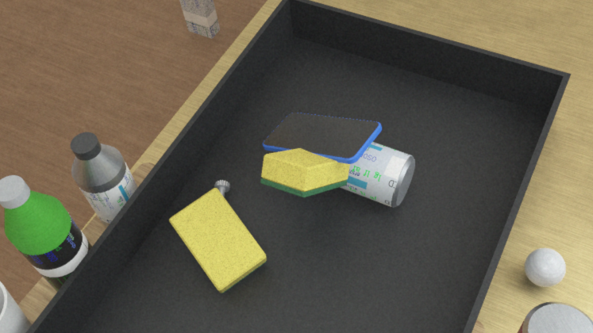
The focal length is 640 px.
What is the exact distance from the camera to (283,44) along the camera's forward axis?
954mm

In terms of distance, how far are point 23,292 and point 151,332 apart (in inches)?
38.26

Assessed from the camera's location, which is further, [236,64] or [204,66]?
[204,66]

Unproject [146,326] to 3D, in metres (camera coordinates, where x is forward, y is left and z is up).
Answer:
(0.718, 0.169, -0.180)

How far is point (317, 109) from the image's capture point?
885mm

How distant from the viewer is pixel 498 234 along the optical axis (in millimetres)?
749

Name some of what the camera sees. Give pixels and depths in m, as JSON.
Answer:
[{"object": "phone", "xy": [324, 136], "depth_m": 0.749}, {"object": "bottle", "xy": [41, 230], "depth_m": 0.636}, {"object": "sponge", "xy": [302, 172], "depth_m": 0.668}]

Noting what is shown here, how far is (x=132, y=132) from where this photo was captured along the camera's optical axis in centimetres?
181.0

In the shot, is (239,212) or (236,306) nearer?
(236,306)

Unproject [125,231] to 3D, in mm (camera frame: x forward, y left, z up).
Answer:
(738, 197, -75)

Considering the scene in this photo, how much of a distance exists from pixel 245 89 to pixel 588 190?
462mm

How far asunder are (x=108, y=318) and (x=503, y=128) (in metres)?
0.547

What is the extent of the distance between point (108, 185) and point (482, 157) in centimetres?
46.0

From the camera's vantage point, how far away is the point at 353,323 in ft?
2.294

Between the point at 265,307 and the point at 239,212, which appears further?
the point at 239,212

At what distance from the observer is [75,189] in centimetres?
170.9

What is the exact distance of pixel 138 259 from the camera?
0.769m

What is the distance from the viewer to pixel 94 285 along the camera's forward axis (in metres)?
0.717
